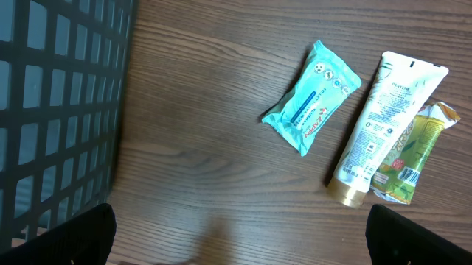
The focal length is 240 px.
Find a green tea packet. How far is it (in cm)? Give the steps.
Position in the image: (409, 150)
Endpoints: (385, 200), (443, 102)
Span in pixels = sqrt((443 - 385)^2 + (200 - 102)^2) = 114 px
Real span ≈ 14.1 cm
Depth = focal length * real span / span in pixels = 240 * 14.1 / 114 = 29.7 cm
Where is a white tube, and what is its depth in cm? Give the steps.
Position in the image: (380, 118)
Endpoints: (331, 189), (417, 59)
Span in pixels = sqrt((417 - 331)^2 + (189 - 59)^2) = 156 px
Real span ≈ 20.5 cm
Depth = focal length * real span / span in pixels = 240 * 20.5 / 156 = 31.5 cm
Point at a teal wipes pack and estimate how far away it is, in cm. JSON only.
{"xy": [311, 96], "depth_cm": 30.5}
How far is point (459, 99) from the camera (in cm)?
33.8
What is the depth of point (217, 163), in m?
0.35
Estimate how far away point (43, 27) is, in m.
0.15
